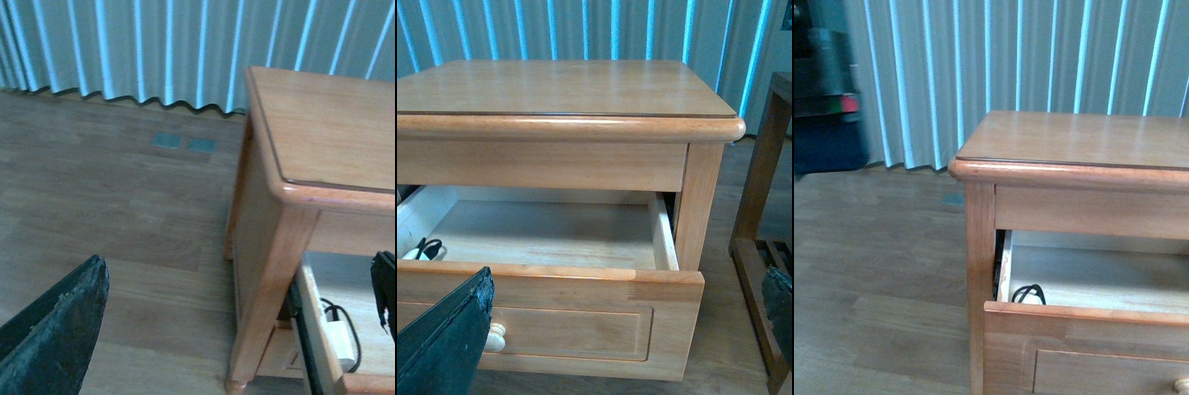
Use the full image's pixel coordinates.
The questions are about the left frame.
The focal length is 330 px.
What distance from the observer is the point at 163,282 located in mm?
890

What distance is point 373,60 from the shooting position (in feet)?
5.297

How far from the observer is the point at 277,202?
1.127 feet

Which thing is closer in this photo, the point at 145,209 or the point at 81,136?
the point at 145,209

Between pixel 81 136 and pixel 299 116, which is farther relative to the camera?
pixel 81 136

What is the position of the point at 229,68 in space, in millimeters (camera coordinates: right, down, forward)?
(177, -700, 1784)

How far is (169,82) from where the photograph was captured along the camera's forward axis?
6.003 ft

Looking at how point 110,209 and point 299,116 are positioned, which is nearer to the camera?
point 299,116

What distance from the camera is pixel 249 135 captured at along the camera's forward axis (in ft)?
2.330

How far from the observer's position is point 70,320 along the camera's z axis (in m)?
0.076

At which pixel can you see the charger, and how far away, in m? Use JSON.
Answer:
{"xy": [342, 346], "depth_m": 0.348}

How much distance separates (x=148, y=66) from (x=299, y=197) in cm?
169.8

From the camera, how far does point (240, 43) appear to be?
170.8cm

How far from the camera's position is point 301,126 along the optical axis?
1.448 ft

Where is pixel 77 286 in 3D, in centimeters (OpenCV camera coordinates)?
(-2.9, 2.2, 8.1)

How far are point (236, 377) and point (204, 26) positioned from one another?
63.09 inches

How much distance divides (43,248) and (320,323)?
0.845 meters

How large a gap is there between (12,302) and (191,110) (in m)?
1.471
